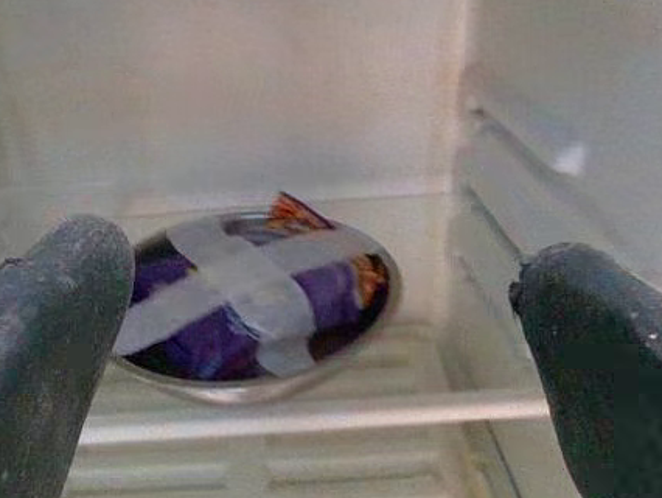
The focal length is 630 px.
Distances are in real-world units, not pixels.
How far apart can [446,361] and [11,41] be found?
1.285 ft

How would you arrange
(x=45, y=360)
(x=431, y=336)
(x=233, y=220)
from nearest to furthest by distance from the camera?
(x=45, y=360)
(x=233, y=220)
(x=431, y=336)

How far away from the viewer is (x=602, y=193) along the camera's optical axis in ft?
0.985

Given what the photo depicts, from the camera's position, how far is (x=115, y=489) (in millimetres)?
403

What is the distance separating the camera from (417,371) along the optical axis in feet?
1.588

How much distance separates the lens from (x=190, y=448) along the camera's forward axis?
0.426m

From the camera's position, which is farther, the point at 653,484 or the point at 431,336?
the point at 431,336

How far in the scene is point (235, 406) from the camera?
0.887ft

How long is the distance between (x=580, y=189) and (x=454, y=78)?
0.526ft

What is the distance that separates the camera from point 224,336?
0.277 m

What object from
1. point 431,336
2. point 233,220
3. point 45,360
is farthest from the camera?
point 431,336

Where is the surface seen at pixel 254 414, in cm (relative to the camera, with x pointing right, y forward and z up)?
(-3.3, 26.7, -7.1)

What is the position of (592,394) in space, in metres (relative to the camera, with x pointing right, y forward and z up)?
(0.034, 0.085, -0.019)

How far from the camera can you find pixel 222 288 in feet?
0.973

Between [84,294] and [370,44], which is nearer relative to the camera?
[84,294]

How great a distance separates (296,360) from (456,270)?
0.255 metres

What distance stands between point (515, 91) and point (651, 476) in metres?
0.332

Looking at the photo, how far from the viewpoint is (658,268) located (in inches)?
10.45

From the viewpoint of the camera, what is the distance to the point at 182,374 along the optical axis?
0.270 meters

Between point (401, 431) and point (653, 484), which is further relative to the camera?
point (401, 431)

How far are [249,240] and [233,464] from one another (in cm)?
17.1

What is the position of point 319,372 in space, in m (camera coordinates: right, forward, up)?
(-0.006, 0.274, -0.053)
